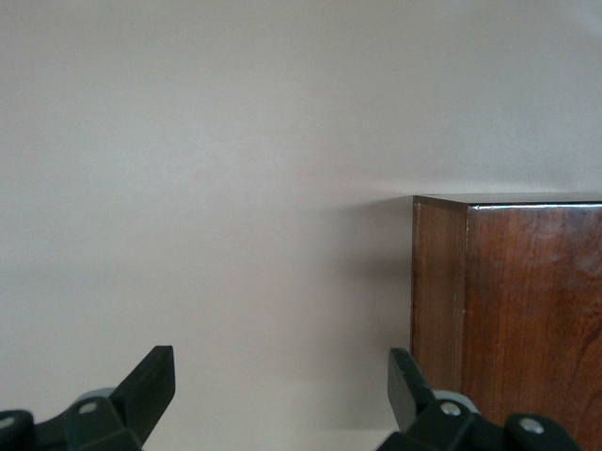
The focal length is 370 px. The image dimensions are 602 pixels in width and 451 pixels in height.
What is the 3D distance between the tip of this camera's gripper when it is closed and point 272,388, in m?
0.518

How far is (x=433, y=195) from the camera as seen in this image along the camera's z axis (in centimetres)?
55.3

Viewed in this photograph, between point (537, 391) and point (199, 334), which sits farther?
point (199, 334)

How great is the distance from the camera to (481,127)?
22.21 inches

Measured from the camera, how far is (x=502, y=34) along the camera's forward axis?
1.786 feet

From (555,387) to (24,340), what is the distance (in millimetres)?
803

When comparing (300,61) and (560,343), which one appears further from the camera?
(300,61)

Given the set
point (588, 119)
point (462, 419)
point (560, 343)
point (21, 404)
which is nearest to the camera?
point (462, 419)

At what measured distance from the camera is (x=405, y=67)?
556mm

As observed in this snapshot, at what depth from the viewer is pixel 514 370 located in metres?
0.392

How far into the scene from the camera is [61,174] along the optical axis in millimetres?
595

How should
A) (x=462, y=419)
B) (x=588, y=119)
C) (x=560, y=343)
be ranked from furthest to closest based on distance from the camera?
(x=588, y=119), (x=560, y=343), (x=462, y=419)

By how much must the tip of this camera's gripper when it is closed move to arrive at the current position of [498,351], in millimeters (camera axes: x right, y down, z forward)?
(219, 70, 225)

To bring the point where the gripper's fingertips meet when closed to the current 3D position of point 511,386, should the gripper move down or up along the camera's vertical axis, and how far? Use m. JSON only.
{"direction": "down", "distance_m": 0.109}

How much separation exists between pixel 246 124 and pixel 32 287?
0.464m

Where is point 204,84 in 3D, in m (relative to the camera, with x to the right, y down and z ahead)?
(-0.156, -0.228, 0.569)

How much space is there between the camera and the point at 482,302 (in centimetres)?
38.3

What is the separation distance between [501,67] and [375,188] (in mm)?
263

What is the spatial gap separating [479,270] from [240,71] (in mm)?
444

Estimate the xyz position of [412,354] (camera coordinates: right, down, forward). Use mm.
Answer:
(180, 208, 604)

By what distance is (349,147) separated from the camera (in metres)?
0.575

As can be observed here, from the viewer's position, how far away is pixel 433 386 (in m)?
0.498

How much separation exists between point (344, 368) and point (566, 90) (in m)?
0.566

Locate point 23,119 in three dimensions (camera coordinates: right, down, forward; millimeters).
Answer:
(-456, -178, 586)

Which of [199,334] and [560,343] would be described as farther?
[199,334]

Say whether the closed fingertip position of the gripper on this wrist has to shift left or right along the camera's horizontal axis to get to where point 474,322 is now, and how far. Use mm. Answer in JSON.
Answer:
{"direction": "right", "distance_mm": 192}

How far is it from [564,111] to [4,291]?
96.8 centimetres
